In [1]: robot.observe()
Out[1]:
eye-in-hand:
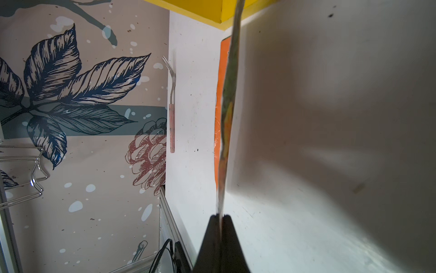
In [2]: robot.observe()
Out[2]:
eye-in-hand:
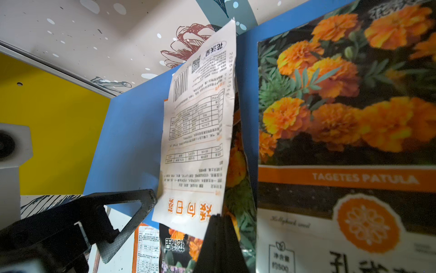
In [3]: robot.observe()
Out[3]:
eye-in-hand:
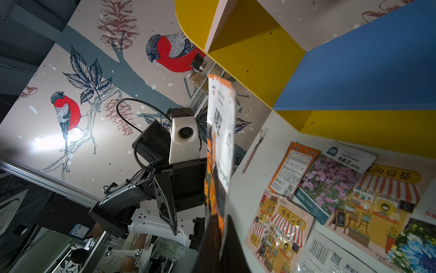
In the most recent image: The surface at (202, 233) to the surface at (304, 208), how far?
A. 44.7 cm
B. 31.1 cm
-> B. 31.1 cm
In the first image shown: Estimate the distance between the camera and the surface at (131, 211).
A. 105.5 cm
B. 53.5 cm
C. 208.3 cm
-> B. 53.5 cm
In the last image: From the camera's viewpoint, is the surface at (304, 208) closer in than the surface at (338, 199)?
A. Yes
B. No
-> B. No
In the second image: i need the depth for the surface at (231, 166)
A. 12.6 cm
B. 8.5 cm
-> A. 12.6 cm
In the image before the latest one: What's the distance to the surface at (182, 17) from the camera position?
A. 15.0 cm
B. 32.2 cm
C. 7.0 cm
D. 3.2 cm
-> B. 32.2 cm
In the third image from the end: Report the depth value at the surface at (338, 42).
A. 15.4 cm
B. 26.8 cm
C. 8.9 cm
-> C. 8.9 cm
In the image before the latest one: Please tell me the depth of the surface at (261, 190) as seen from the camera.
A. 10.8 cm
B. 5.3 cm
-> A. 10.8 cm
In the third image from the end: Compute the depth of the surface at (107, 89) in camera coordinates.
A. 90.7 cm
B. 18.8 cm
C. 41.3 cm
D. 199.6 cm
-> C. 41.3 cm
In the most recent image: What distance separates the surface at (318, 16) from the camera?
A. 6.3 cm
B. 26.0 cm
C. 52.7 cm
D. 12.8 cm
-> C. 52.7 cm
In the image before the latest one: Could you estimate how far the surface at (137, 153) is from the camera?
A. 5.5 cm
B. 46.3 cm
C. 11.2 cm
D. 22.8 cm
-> D. 22.8 cm
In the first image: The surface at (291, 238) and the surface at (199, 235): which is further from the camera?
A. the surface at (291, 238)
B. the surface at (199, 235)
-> B. the surface at (199, 235)
